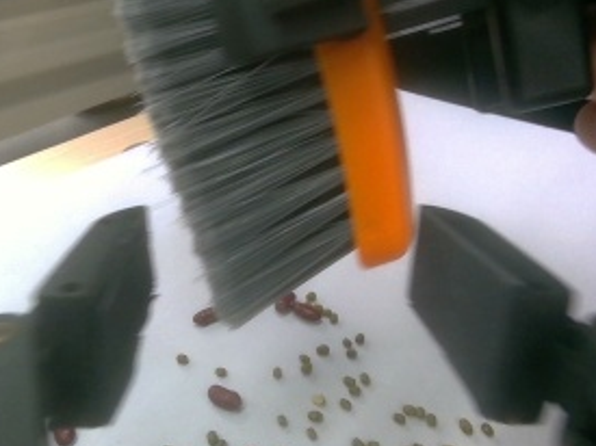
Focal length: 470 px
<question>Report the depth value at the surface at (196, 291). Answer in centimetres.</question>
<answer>26.4</answer>
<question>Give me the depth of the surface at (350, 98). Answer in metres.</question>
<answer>0.125</answer>
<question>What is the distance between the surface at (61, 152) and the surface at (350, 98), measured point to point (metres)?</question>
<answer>0.394</answer>
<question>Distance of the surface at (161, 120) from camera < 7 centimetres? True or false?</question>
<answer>false</answer>
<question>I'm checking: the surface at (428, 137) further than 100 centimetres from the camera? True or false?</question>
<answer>false</answer>
